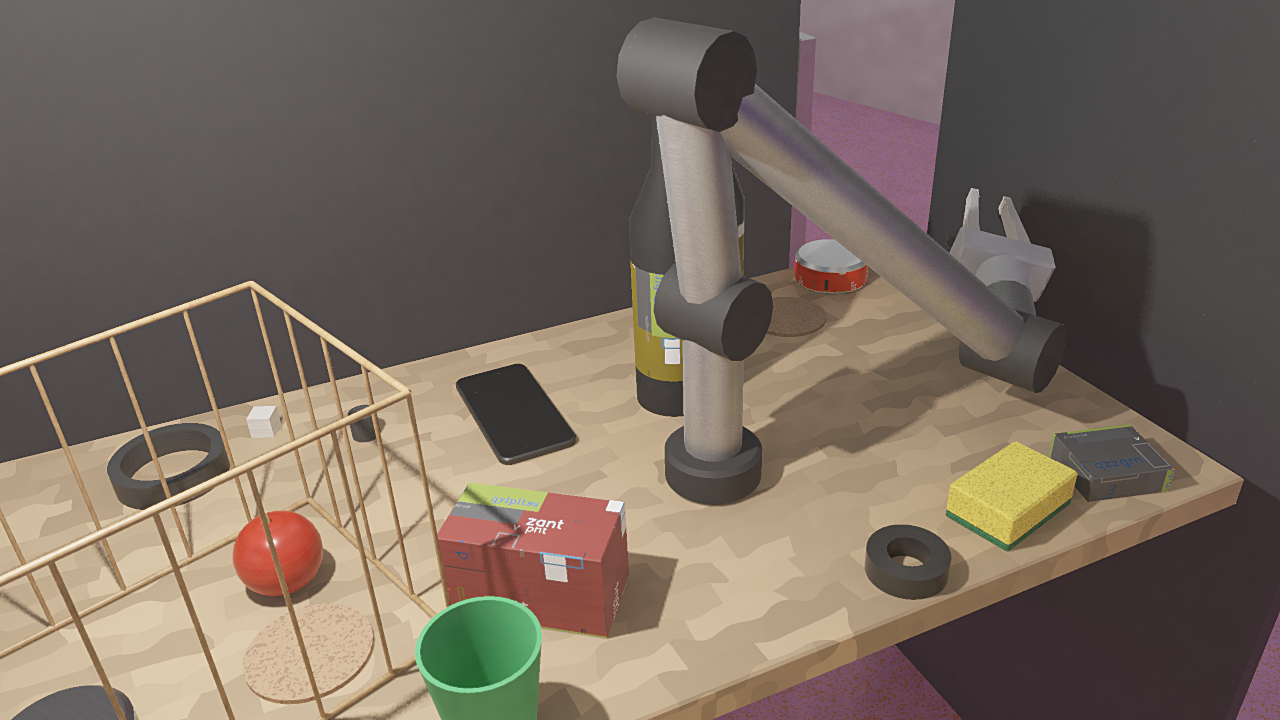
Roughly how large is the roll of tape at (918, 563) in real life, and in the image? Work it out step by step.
Real size ≈ 6.1 cm
Edges: (865, 555), (949, 569)
Size in the image = √((949 - 865)² + (569 - 555)²) = 85 px
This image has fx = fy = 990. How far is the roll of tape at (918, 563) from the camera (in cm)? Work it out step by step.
Depth = focal length × real size / size in the image = 990 × 6.1 / 85 = 71.0 cm
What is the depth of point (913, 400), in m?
0.95
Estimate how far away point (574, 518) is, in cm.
71.0
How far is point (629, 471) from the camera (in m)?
0.88
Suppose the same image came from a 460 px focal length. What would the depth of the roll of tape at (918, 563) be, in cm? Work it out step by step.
Depth = focal length × real size / size in the image = 460 × 6.1 / 85 = 33.0 cm
